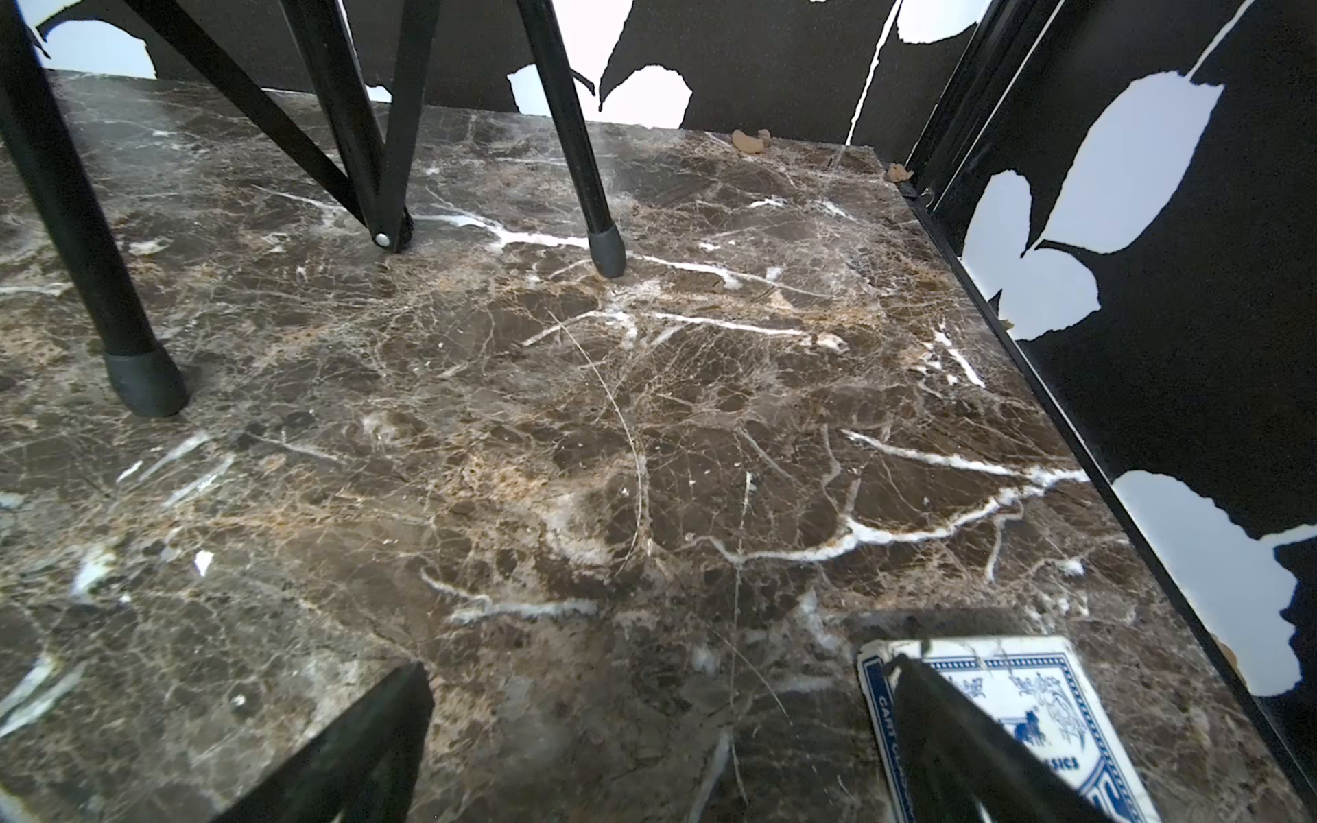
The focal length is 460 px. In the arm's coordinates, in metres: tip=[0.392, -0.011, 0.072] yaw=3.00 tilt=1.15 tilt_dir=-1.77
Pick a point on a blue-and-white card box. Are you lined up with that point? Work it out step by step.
Blue-and-white card box: pixel (1013, 704)
Going straight down, the gripper lands at: (630, 732)
Error right in the picture ≈ 0.116 m
Error up in the picture ≈ 0.007 m
Picture right, in the arm's axes = (cos(yaw), sin(yaw)) = (cos(3.00), sin(3.00)) = (-0.990, 0.141)
Picture up, in the arm's axes = (-sin(yaw), cos(yaw)) = (-0.141, -0.990)
Move = error right × picture right + error up × picture up = 0.116 × (-0.990, 0.141) + 0.007 × (-0.141, -0.990) = (-0.116, 0.009) m
Target = tip + move = (0.392, -0.011) + (-0.116, 0.009) = (0.276, -0.002) m
Distance to move = √((-0.116)² + 0.009²) = 0.116 m
Lined up (within 0.02 m)? 0.116 ≥ 0.02, so no
